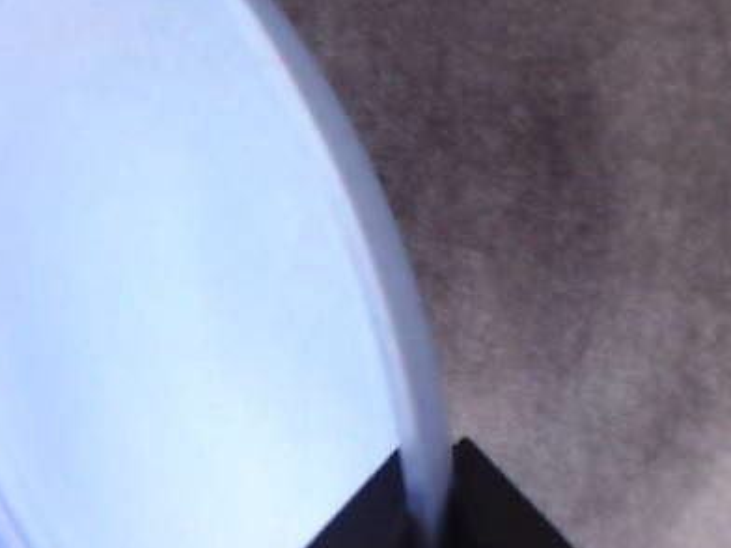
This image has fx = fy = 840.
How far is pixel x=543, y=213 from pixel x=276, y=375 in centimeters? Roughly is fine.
7

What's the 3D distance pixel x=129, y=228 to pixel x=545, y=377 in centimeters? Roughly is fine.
9

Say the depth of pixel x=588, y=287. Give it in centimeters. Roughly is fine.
17

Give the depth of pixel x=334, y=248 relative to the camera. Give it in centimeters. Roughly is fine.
13

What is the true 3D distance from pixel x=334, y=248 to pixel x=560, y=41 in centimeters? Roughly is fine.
8

